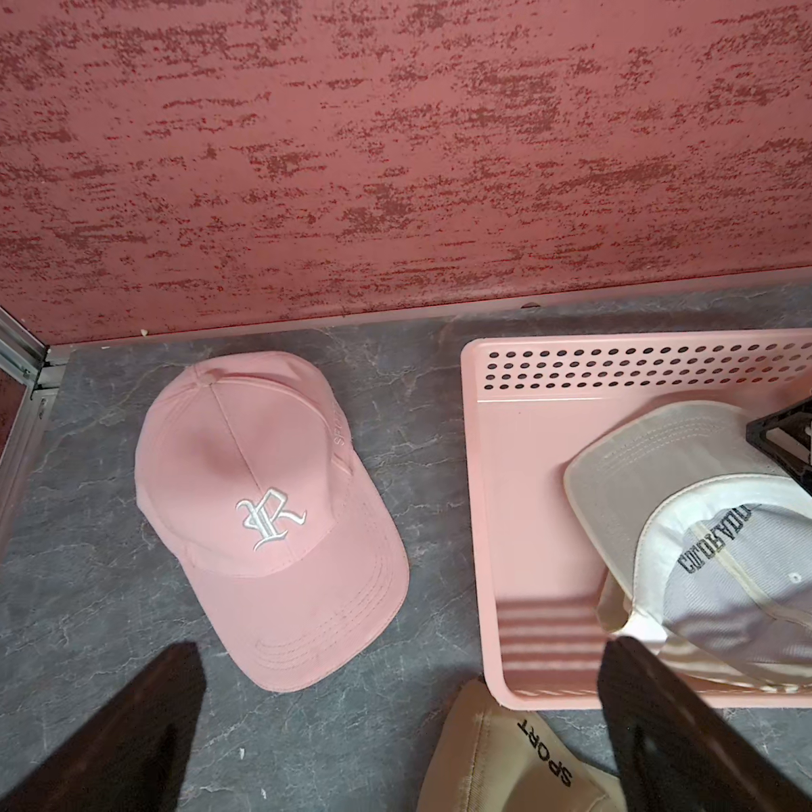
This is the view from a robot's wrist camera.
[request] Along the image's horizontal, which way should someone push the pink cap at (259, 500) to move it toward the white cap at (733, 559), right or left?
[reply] right
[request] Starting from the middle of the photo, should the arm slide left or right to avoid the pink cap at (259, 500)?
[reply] right
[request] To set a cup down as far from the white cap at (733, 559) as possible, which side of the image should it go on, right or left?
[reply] left
